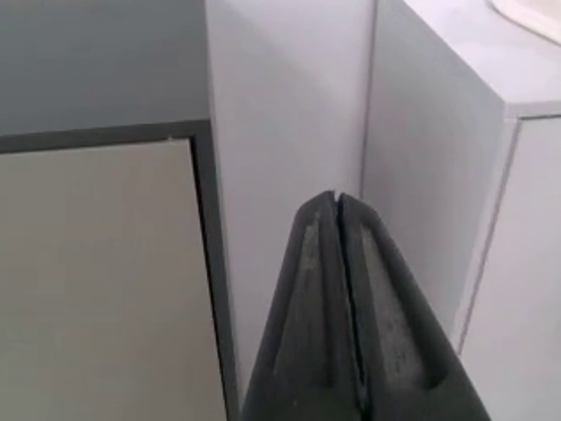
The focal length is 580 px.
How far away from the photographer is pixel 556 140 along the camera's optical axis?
326mm

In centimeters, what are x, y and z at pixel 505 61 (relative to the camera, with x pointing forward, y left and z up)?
(36.3, -13.7, 9.1)

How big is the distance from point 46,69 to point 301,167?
33.5 cm

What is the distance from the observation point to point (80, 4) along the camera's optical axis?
1.591ft

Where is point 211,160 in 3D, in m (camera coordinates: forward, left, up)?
(0.312, 0.037, 0.026)

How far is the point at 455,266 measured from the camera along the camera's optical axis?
0.408 m

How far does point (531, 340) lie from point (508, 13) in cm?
24.4

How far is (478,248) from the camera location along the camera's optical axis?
37.4cm

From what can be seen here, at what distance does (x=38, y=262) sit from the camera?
1.113 ft

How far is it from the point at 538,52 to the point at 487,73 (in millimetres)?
53

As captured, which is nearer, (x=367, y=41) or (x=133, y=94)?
(x=133, y=94)

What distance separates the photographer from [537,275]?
393 millimetres

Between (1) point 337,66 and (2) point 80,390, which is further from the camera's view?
(1) point 337,66

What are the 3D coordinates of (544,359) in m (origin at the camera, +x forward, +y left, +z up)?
(0.459, -0.210, -0.119)

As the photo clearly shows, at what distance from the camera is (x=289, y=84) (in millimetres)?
595

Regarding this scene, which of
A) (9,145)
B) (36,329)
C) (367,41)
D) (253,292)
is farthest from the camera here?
(253,292)

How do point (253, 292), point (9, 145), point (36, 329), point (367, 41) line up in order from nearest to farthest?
point (9, 145) < point (36, 329) < point (367, 41) < point (253, 292)

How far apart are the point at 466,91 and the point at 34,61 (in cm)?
27.3

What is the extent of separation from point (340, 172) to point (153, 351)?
1.115ft

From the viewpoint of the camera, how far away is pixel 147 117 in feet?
0.998

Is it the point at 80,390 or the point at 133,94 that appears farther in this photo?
the point at 80,390

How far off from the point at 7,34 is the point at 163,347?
250 mm

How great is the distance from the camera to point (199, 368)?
408 millimetres
